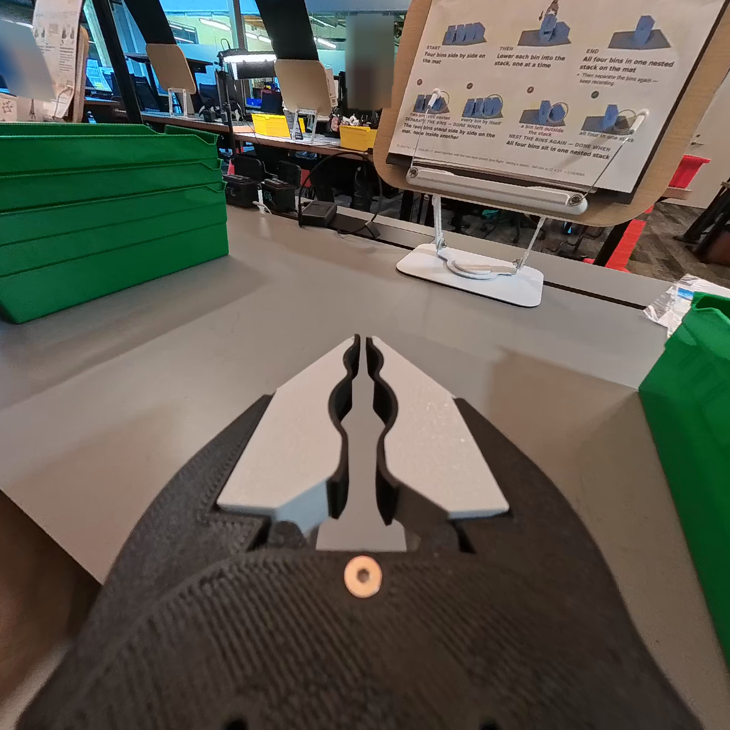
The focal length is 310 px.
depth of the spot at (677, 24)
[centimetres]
Maybe 29.0 centimetres.
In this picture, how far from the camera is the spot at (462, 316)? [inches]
Around 15.8 inches.
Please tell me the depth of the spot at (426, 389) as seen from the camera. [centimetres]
About 9.8 centimetres.
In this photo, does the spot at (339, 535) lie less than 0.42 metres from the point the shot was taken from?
Yes
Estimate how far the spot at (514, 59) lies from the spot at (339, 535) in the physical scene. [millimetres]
Close to 505 millimetres.
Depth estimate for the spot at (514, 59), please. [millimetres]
It's roughly 342 millimetres from the lens.
